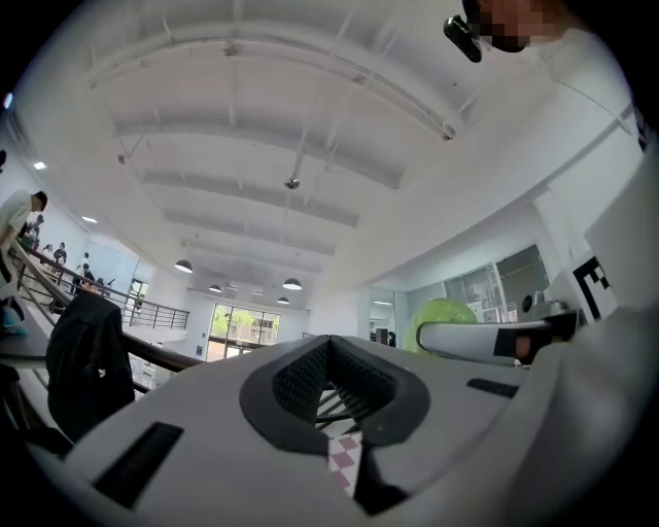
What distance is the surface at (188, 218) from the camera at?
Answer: 3.39 m
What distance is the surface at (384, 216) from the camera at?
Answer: 2.74 m
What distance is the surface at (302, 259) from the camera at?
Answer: 5.13 m
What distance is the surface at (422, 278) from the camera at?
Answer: 3.34 m
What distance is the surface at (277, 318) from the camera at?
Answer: 5.89 m
